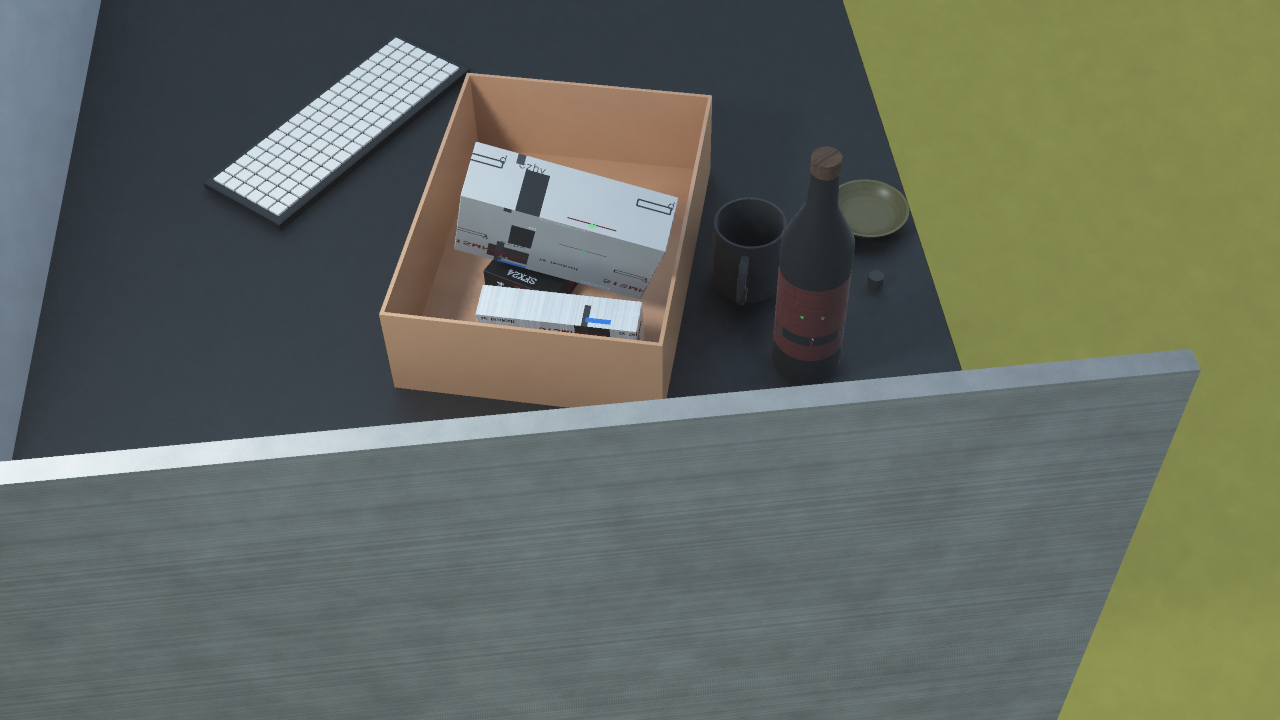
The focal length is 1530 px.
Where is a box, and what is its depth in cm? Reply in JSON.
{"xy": [562, 221], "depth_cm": 154.1}
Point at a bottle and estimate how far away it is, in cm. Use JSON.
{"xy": [814, 279], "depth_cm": 156.3}
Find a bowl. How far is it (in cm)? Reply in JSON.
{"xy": [872, 208], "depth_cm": 186.4}
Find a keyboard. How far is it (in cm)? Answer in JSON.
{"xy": [336, 132], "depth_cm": 195.2}
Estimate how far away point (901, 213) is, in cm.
184.5
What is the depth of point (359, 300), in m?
1.783
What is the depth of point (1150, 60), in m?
3.244
